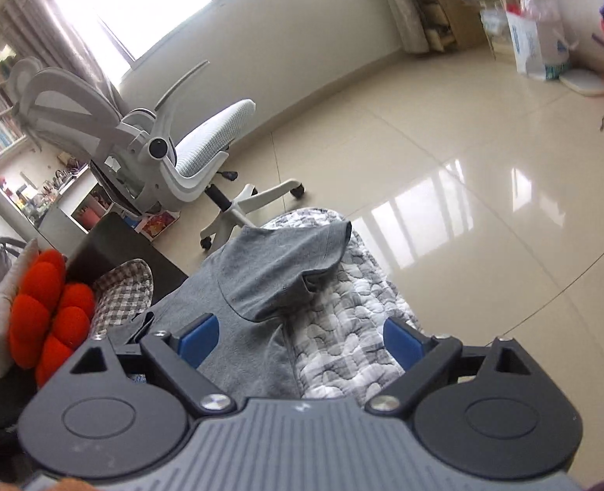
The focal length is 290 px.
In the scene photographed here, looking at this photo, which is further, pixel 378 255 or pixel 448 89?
pixel 448 89

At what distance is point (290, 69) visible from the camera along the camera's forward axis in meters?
1.806

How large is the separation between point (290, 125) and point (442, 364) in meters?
2.103

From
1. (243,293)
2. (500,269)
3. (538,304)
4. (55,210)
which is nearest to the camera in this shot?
(243,293)

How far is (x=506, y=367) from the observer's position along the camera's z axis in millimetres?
70

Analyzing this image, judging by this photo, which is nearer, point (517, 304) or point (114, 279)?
point (517, 304)

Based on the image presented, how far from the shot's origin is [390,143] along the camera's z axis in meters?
1.150

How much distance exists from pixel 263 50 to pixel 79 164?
5.074 feet

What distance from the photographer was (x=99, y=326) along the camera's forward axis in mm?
604

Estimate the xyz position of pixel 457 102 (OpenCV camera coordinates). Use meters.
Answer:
(0.725, -0.667, 1.090)

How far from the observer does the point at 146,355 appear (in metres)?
0.075

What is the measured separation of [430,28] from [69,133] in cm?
214.3

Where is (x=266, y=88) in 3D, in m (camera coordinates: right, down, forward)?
(-0.256, -1.152, 1.887)

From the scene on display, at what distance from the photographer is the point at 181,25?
4.741 ft

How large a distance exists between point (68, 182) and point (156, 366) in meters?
1.530

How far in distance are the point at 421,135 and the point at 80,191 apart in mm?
1674

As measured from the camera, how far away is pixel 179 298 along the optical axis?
40.4 centimetres

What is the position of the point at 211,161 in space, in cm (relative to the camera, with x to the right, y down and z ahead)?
(-27.1, -25.3, 81.8)

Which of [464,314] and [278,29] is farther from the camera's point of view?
[278,29]

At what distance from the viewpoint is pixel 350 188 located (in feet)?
3.604

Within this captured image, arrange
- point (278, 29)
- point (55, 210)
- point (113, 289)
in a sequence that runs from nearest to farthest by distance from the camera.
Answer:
point (113, 289) → point (55, 210) → point (278, 29)

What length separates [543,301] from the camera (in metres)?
0.464

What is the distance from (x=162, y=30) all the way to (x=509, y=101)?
2.167m
